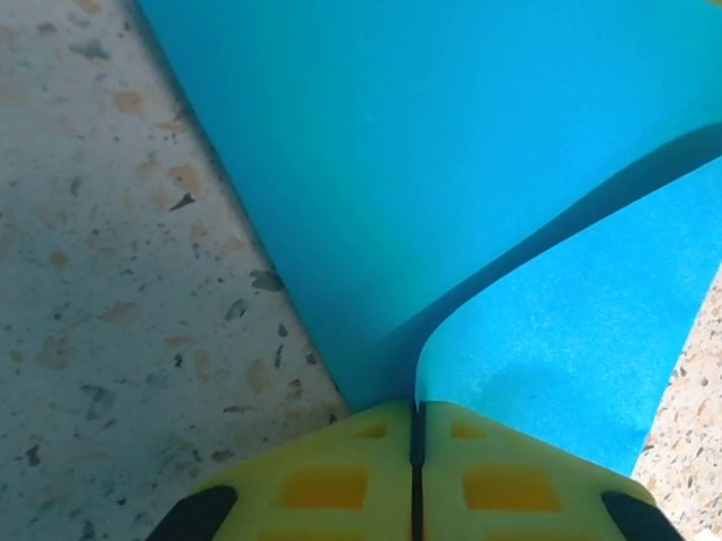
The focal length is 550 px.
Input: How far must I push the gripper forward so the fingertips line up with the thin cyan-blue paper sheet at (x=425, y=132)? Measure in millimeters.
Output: 14
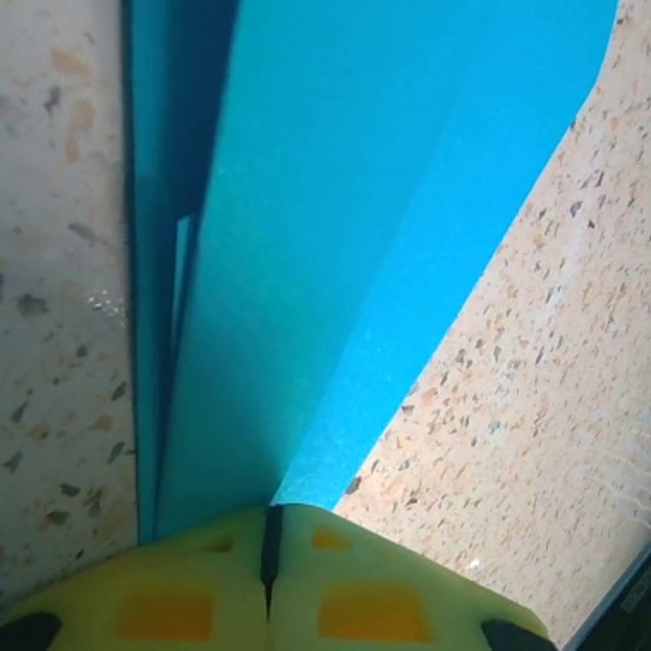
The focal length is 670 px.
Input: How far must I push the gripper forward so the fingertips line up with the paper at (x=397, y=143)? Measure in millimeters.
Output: 13
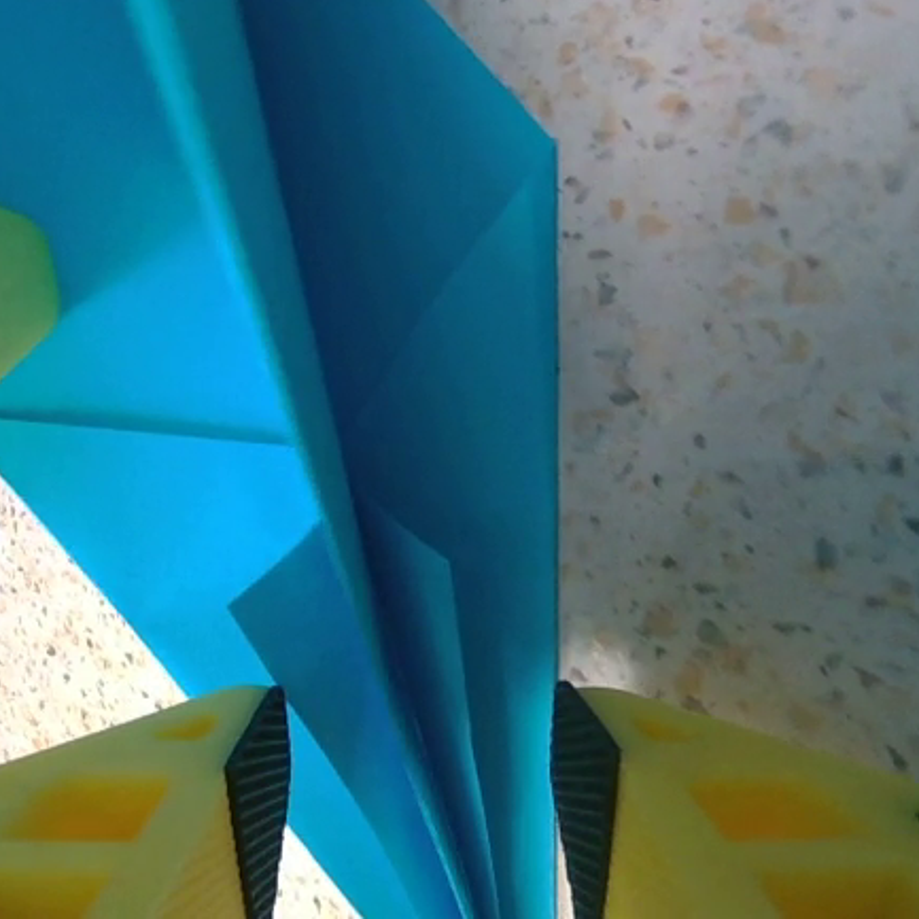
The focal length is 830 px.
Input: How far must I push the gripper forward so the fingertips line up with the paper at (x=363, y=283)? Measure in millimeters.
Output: 39
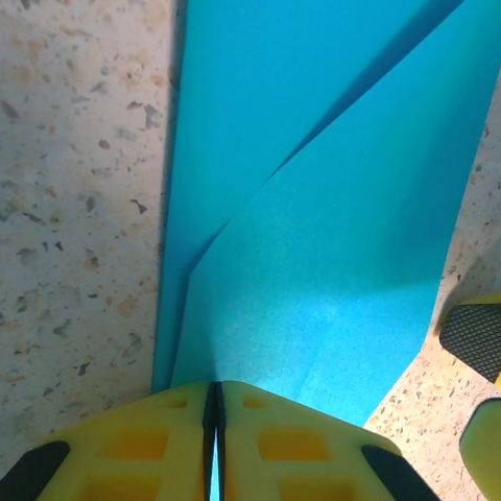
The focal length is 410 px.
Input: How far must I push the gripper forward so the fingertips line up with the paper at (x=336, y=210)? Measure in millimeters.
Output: 21
